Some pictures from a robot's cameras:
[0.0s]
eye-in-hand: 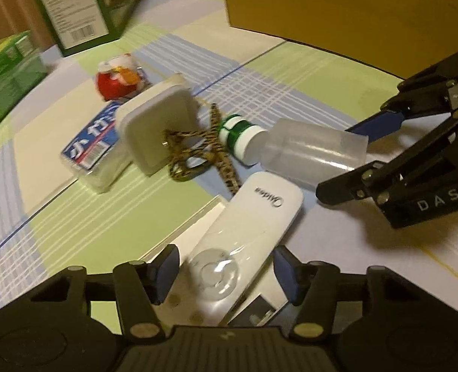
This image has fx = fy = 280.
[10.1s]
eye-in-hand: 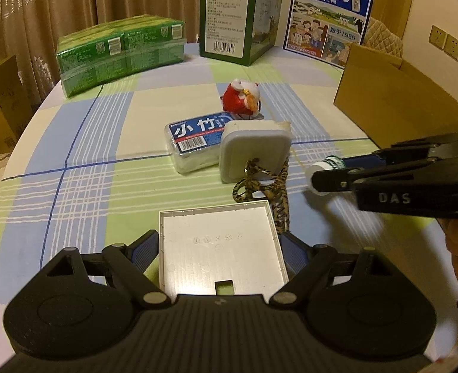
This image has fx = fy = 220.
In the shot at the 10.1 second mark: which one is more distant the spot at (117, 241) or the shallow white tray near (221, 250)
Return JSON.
{"result": "spot at (117, 241)"}
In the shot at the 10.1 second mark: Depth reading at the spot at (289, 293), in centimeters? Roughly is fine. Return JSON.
{"result_cm": 6}
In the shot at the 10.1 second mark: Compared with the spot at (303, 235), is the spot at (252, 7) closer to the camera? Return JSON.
{"result": false}
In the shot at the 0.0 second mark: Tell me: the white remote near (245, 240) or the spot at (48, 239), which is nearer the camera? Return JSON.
{"result": "white remote near (245, 240)"}
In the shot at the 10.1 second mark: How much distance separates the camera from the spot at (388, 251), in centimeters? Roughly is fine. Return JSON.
{"result_cm": 19}
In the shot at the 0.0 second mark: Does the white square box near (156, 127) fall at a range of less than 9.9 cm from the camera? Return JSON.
{"result": false}
